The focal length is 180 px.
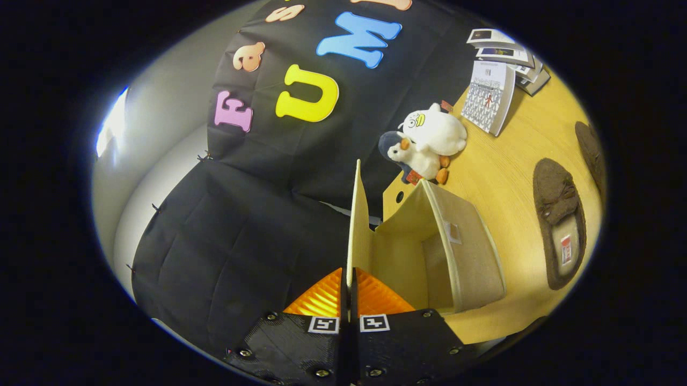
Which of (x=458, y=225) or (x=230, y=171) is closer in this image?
(x=458, y=225)

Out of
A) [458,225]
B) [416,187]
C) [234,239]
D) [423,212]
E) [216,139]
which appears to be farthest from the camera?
[216,139]

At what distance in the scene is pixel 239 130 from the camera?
0.847 metres

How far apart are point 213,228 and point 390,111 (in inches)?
42.88

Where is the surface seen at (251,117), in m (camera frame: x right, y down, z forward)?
(-0.542, -0.534, 0.779)

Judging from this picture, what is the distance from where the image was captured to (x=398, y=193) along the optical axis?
76.1 cm

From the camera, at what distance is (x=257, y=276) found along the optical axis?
66.3 cm

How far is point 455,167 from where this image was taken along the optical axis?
1.426 feet

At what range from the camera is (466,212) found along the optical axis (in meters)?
0.278

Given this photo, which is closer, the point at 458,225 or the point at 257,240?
the point at 458,225

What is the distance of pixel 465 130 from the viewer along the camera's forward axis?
1.279 feet

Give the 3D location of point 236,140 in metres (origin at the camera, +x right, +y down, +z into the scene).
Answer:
(-0.715, -0.437, 0.900)

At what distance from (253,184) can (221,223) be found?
1.203ft

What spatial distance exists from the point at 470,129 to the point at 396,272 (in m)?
0.486

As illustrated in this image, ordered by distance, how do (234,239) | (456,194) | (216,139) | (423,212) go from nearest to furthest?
(423,212) < (456,194) < (234,239) < (216,139)

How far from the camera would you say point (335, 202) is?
1140 millimetres

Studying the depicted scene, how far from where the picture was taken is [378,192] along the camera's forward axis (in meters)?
1.028

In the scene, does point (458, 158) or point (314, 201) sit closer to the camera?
point (458, 158)

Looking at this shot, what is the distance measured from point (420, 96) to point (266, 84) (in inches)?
29.25

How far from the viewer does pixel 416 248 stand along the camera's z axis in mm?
408

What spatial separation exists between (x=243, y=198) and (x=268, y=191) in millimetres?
169

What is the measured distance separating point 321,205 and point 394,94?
83.9cm

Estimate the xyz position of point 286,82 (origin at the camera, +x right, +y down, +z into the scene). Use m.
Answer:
(-0.297, -0.645, 0.621)
